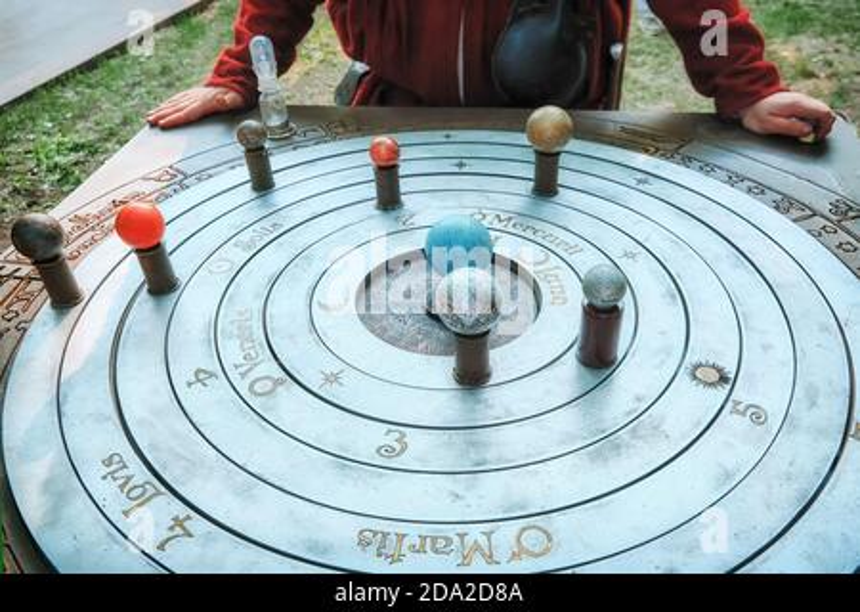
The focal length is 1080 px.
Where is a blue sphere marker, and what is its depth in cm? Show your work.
Pixel: (459, 243)
Edge pixels: (425, 245), (492, 243)
Span in the image = √((492 − 425)² + (245 − 243)²) = 67 px
True span ≈ 8.2 cm
Distance = focal length × true span ÷ span in the image = 1080 × 8.2 ÷ 67 = 132.2 cm
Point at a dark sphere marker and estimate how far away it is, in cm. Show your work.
Pixel: (46, 257)
Edge pixels: (25, 215), (71, 305)
Span in the image = √((71 − 25)² + (305 − 215)²) = 101 px
True span ≈ 12.2 cm
Distance = focal length × true span ÷ span in the image = 1080 × 12.2 ÷ 101 = 130.5 cm
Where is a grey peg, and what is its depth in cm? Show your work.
Pixel: (469, 320)
Edge pixels: (465, 268), (474, 385)
Span in the image = √((474 − 465)² + (385 − 268)²) = 117 px
True span ≈ 12.4 cm
Distance = focal length × true span ÷ span in the image = 1080 × 12.4 ÷ 117 = 114.5 cm
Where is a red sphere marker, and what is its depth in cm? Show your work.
Pixel: (148, 245)
Edge pixels: (130, 203), (167, 291)
Span in the image = √((167 − 130)² + (291 − 203)²) = 95 px
True span ≈ 11.6 cm
Distance = focal length × true span ÷ span in the image = 1080 × 11.6 ÷ 95 = 131.9 cm
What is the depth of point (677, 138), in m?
1.639
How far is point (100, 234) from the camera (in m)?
1.484
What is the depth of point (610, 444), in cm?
113.5
